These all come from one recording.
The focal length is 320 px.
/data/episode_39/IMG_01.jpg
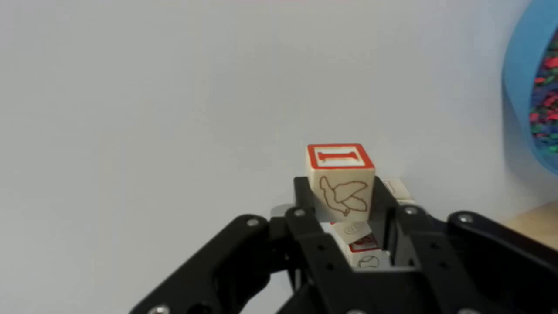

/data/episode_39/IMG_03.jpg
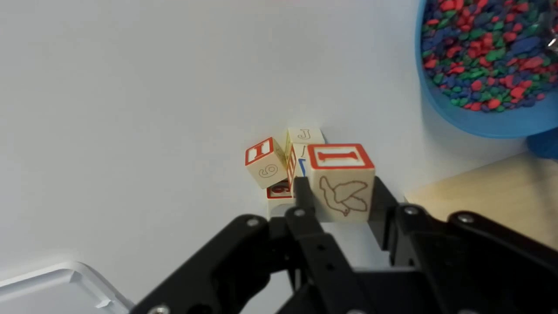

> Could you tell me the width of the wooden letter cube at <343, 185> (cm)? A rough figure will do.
3 cm
